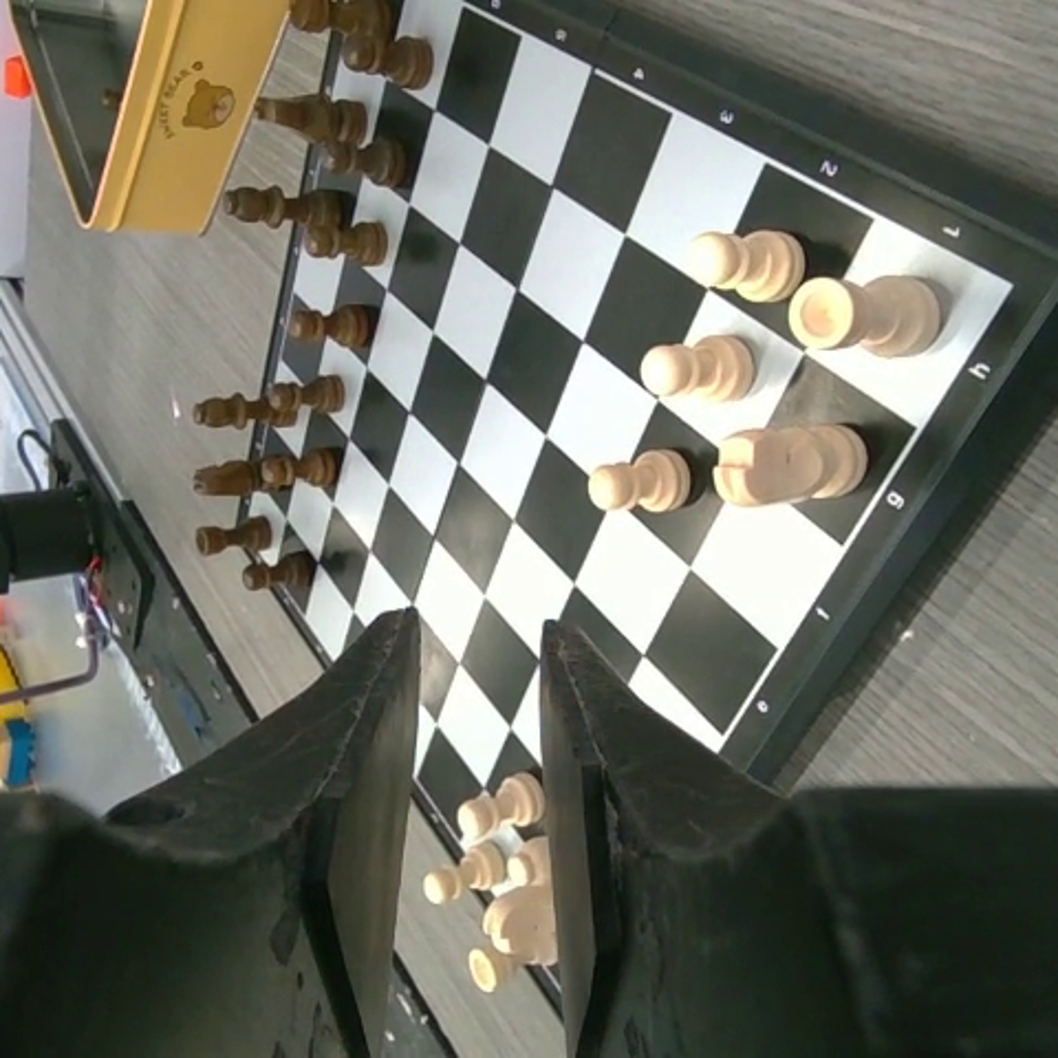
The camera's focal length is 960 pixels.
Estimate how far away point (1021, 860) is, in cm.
3.3
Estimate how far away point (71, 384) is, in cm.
71.1
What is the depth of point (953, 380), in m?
0.191
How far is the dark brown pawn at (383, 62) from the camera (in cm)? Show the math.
Actual size: about 2.9 cm
Endpoints: (344, 61), (432, 64)
Size in the image = sqrt((432 - 344)^2 + (64 - 61)^2) = 88 px
Depth = focal length * actual size / size in the image = 960 * 2.9 / 88 = 31.6 cm
